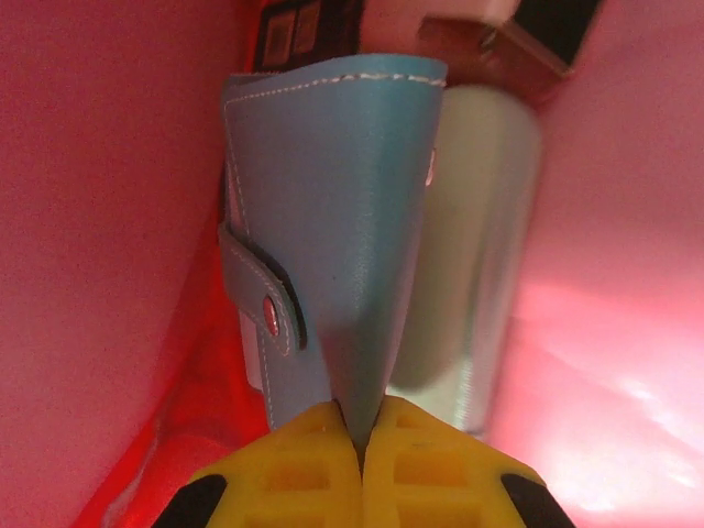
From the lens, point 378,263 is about 70 mm away.
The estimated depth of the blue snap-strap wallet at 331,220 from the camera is 74 mm.
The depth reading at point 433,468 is 70 mm.
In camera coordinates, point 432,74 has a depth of 64 mm.
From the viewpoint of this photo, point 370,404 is 80 mm away.
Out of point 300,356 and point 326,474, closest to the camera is point 326,474.
